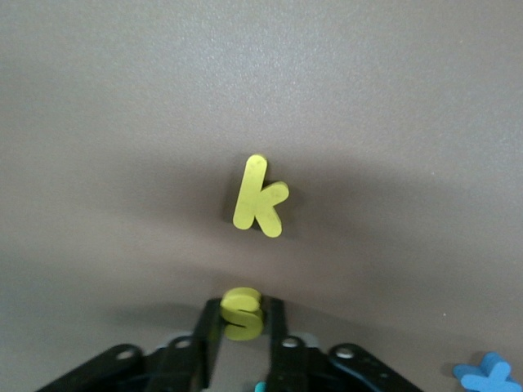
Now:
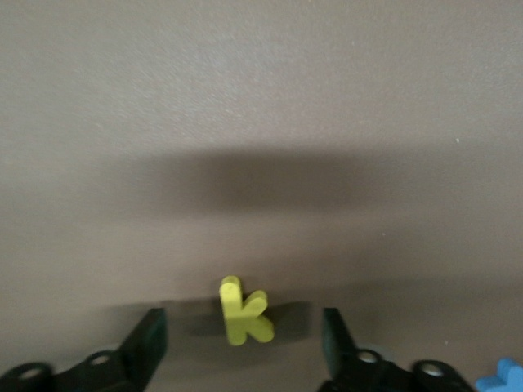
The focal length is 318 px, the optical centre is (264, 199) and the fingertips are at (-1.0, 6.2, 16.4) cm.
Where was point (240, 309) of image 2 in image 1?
[259, 191]
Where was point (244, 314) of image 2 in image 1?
[263, 197]
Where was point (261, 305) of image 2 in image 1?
[282, 195]
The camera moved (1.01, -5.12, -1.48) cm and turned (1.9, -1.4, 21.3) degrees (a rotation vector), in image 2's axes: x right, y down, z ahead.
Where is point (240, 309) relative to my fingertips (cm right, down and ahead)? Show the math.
Match in image 1: (259, 191)
Lens distortion: small
With the camera's turn undone = (259, 191) rotated by (-1.9, 1.4, -21.3) degrees = (266, 202)
Shift in y = 202 − 309 = -107 px
Pixels from centre = 202 − 199 = 3 px
Depth = (focal length × move down − pixels from centre × move ahead) ÷ shift = (318 × (-5.12) − 3 × (-1.48)) ÷ (-107) = (-1628.16 − (-4.44)) ÷ (-107) = -1623.72 ÷ (-107) = 15.2 cm
Right of the camera = (x − centre x) × depth ÷ focal length = (240 − 264) × 15.2 ÷ 318 = -1.1 cm
Down from the camera = (y − centre y) × depth ÷ focal length = (309 − 199) × 15.2 ÷ 318 = 5.3 cm
From the fingertips = (right, down, depth) − fingertips = (-1.1, 5.3, 15.2) − (-1.0, 6.2, 16.4) = (-0.1, -0.9, -1.2) cm
Between the fingers? maybe
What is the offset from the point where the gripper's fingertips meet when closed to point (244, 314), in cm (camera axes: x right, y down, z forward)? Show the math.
Match in image 1: (263, 197)
Lens distortion: small
With the camera's turn undone = (263, 197) rotated by (-1.9, 1.4, -21.3) degrees = (272, 206)
Shift in y = 206 − 314 = -108 px
Pixels from centre = 206 − 199 = 7 px
Depth = (focal length × move down − pixels from centre × move ahead) ÷ shift = (318 × (-5.12) − 7 × (-1.48)) ÷ (-108) = (-1628.16 − (-10.36)) ÷ (-108) = -1617.8 ÷ (-108) = 15.0 cm
Right of the camera = (x − centre x) × depth ÷ focal length = (244 − 264) × 15.0 ÷ 318 = -0.9 cm
Down from the camera = (y − centre y) × depth ÷ focal length = (314 − 199) × 15.0 ÷ 318 = 5.4 cm
From the fingertips = (right, down, depth) − fingertips = (-0.9, 5.4, 15.0) − (-1.0, 6.2, 16.4) = (0.1, -0.8, -1.4) cm
Between the fingers? yes
